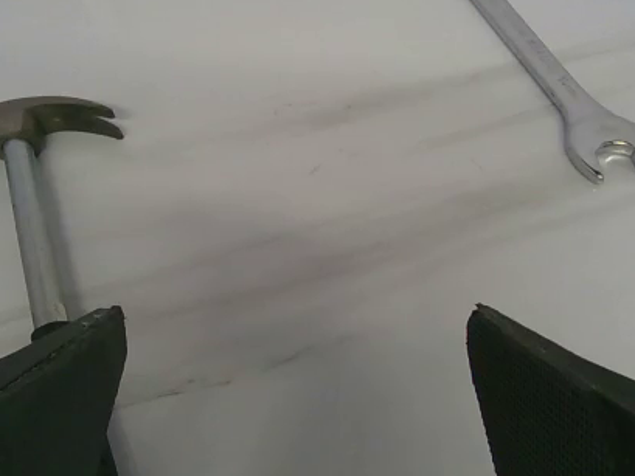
What's the distance from my viewpoint to the spot at [135, 13]? Answer in inches. Roughly is fine.
~12 inches
Of the spot at [72, 146] and the spot at [188, 355], which sits deeper in the scene?
The spot at [72, 146]
Depth reading at the hammer at [22, 165]? Answer in inches. Roughly is fine.
~9 inches
Is it the spot at [38, 10] or the spot at [460, 124] that's closer to the camera?
The spot at [460, 124]
how far away is the spot at [612, 211] from the camera in this shot
Answer in inches. Roughly is fine.
~9 inches
please estimate depth for the spot at [27, 450]
Answer in inches. Roughly is fine.
~4 inches
What distance separates the spot at [27, 450] from the hammer at [22, 165]? Answer in inches. Roughly is fine.
~7 inches
